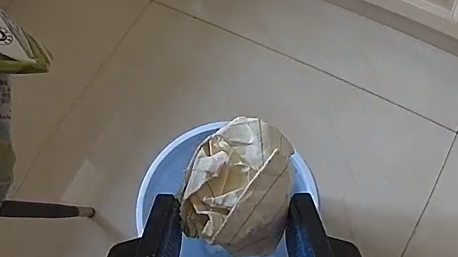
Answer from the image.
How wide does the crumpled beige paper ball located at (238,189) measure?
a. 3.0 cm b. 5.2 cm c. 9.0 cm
a
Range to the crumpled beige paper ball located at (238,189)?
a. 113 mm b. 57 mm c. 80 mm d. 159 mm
a
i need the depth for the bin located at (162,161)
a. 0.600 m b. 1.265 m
a
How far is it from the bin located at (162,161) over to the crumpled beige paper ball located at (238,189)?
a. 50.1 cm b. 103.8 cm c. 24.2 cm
a
